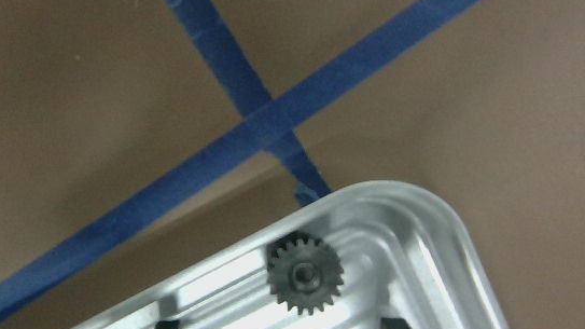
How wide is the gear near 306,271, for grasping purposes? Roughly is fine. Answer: 2 centimeters.
